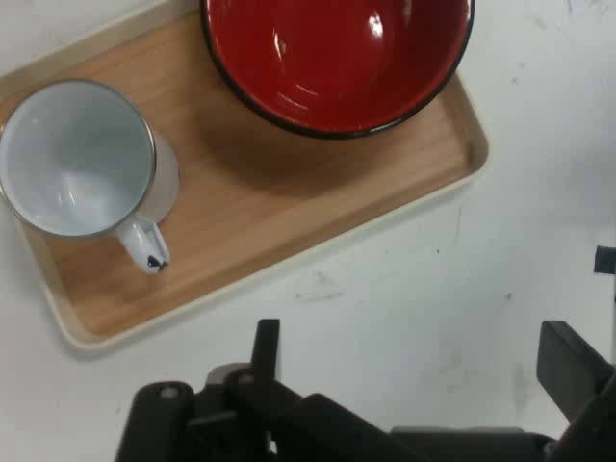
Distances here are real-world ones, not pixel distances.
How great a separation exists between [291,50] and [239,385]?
1.025 ft

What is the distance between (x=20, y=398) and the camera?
39.0 centimetres

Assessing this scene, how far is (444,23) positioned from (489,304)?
0.186 m

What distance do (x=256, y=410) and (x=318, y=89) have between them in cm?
30.9

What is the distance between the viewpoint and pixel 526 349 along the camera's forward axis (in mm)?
395

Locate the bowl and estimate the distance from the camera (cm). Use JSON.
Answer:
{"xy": [338, 57], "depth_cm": 39.8}

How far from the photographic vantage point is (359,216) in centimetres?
39.7

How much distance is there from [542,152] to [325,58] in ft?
0.529

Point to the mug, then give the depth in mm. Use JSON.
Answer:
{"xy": [77, 160], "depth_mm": 328}

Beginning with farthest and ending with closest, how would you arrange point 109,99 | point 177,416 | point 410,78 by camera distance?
1. point 410,78
2. point 109,99
3. point 177,416

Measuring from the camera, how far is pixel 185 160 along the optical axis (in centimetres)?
39.8

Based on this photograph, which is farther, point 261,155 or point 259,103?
point 261,155

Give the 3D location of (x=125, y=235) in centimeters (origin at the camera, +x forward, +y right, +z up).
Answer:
(33.7, -10.5, -0.3)

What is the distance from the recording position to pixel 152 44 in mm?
401

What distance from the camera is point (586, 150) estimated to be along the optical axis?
401mm

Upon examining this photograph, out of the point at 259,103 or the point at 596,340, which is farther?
the point at 596,340

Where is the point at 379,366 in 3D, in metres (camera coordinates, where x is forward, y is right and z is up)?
(0.393, 0.048, -0.092)

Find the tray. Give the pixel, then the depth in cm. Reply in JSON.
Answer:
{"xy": [289, 211], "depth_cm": 39.7}

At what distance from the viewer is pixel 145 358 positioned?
1.286 feet

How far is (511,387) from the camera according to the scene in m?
0.394
